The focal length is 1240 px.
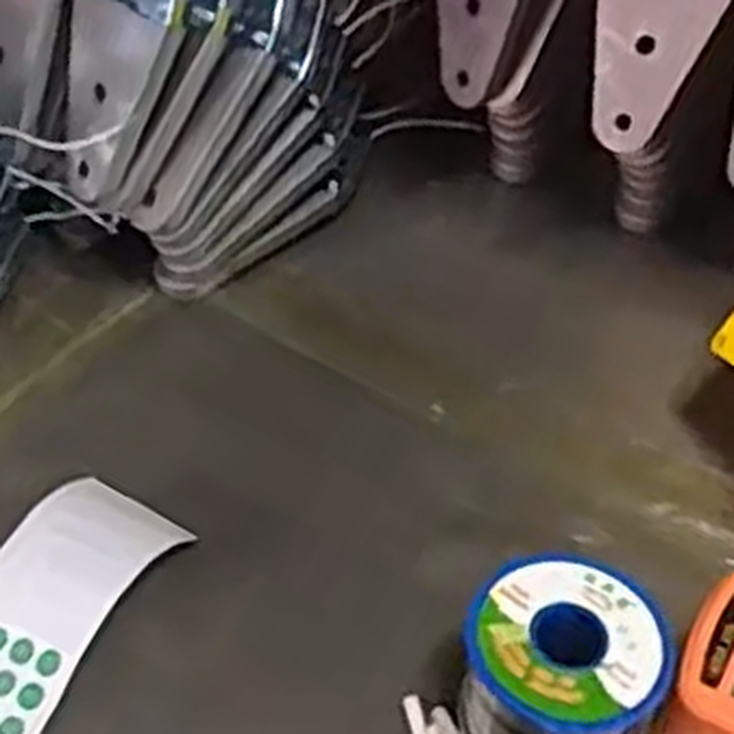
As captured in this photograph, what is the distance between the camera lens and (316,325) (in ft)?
1.966

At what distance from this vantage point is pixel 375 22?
63.4 centimetres

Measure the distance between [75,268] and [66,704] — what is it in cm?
24.3

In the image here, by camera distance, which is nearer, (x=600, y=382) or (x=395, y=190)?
(x=600, y=382)

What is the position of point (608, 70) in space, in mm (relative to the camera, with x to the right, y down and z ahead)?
(113, -141, 594)

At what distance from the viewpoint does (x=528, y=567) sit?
0.432 metres

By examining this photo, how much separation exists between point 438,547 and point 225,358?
14.0cm

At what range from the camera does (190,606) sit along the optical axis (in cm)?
48.6

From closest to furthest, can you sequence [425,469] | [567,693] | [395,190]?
[567,693]
[425,469]
[395,190]

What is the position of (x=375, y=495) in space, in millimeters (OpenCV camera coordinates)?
(3, 55, 531)

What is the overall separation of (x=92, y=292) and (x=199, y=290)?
53 millimetres

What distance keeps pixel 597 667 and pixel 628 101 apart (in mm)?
293

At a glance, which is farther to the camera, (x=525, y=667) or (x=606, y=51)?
(x=606, y=51)

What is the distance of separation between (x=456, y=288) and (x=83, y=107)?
0.205m

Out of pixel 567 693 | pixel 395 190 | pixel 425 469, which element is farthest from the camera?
pixel 395 190

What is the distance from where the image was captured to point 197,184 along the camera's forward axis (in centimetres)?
56.7

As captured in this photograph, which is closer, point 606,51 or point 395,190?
point 606,51

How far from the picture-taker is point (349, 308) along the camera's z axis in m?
0.612

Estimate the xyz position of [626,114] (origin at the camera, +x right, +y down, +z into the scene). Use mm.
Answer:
(121, -120, 594)

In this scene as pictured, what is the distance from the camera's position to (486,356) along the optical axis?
1.950 ft

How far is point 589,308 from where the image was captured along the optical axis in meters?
0.622

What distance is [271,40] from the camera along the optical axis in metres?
0.549

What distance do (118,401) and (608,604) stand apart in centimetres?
23.9
